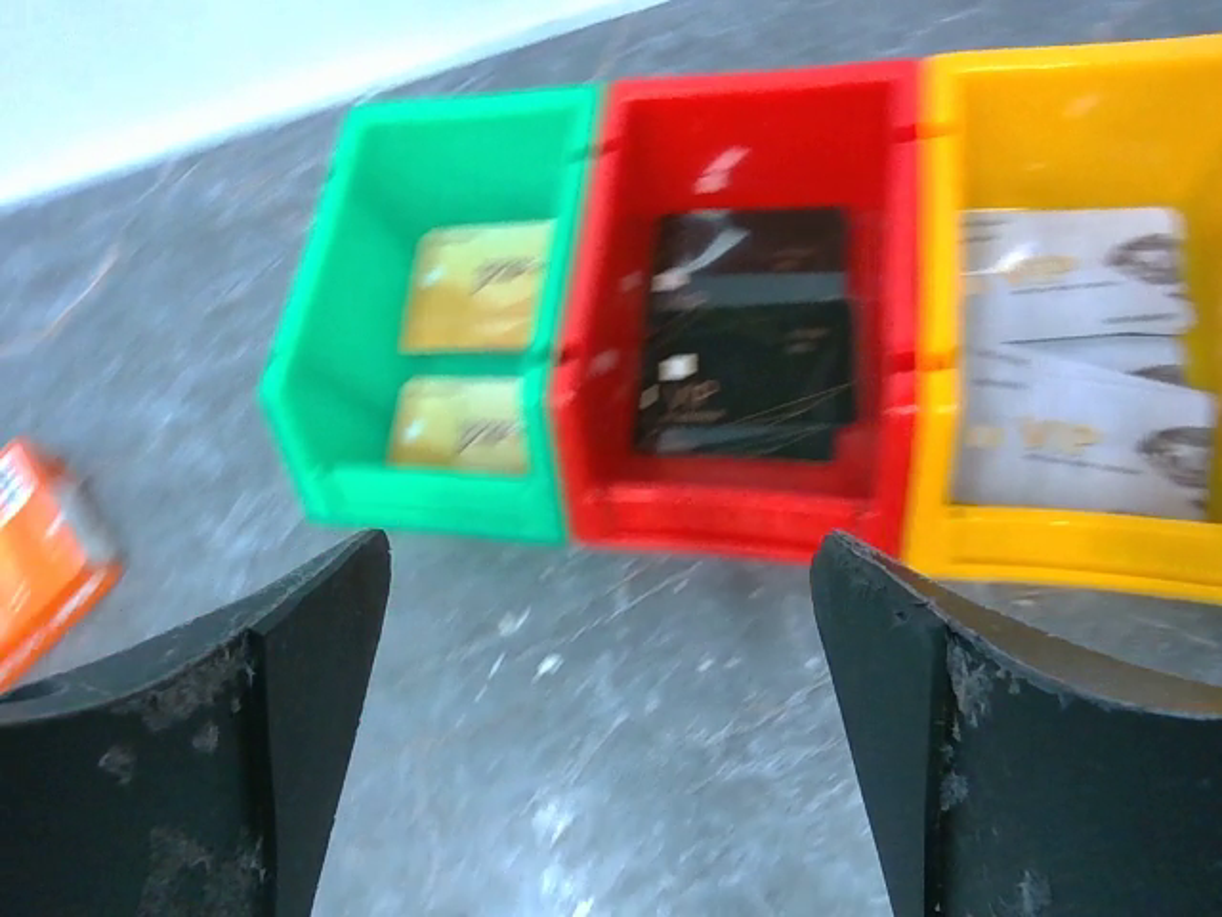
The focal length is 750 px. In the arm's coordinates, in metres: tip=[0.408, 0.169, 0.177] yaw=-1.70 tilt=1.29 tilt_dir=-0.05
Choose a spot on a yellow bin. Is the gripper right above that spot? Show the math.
Yellow bin: pixel (1089, 125)
Spot straight below the gripper: (707, 659)
Error right in the picture ≈ 0.161 m
Error up in the picture ≈ 0.175 m
Picture right, in the arm's axes = (cos(yaw), sin(yaw)) = (cos(-1.70), sin(-1.70)) = (-0.129, -0.992)
Picture up, in the arm's axes = (-sin(yaw), cos(yaw)) = (0.992, -0.129)
Move = error right * picture right + error up * picture up = 0.161 * (-0.129, -0.992) + 0.175 * (0.992, -0.129) = (0.153, -0.182) m
Goal = tip + move = (0.408, 0.169) + (0.153, -0.182) = (0.561, -0.013) m
Distance to move = sqrt(0.153^2 + (-0.182)^2) = 0.238 m
Lined up (within 0.02 m)? 0.238 >= 0.02, so no
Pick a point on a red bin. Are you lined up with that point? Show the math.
Red bin: pixel (825, 134)
Spot straight below the gripper: (707, 659)
Error right in the picture ≈ 0.069 m
Error up in the picture ≈ 0.191 m
Picture right, in the arm's axes = (cos(yaw), sin(yaw)) = (cos(-1.70), sin(-1.70)) = (-0.129, -0.992)
Picture up, in the arm's axes = (-sin(yaw), cos(yaw)) = (0.992, -0.129)
Move = error right * picture right + error up * picture up = 0.069 * (-0.129, -0.992) + 0.191 * (0.992, -0.129) = (0.181, -0.093) m
Goal = tip + move = (0.408, 0.169) + (0.181, -0.093) = (0.589, 0.076) m
Distance to move = sqrt(0.181^2 + (-0.093)^2) = 0.203 m
Lined up (within 0.02 m)? 0.203 >= 0.02, so no
